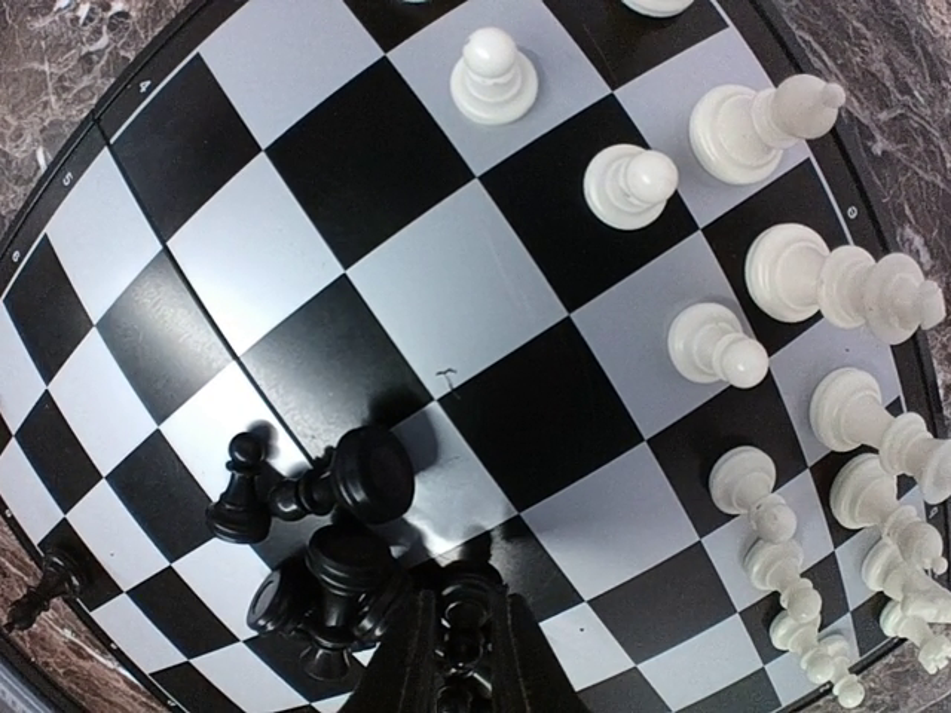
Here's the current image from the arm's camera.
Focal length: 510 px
- Find the offset of the white chessmen at (486, 95) from the fingertip point, expressed in the gripper frame.
- Approximately 0.4 cm to the right, 9.4 cm up and 3.2 cm forward.
- Which way is the board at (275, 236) from the fingertips, left or right, and how far?
- Roughly 3.9 cm to the left.
- Measure how far the board sits above or below the gripper's centerline in the wrist view.
- Nudge it 6.7 cm up.
- The board: how far in front of the fingers, along the direction the hand points?
- 3.7 cm along the approach axis.
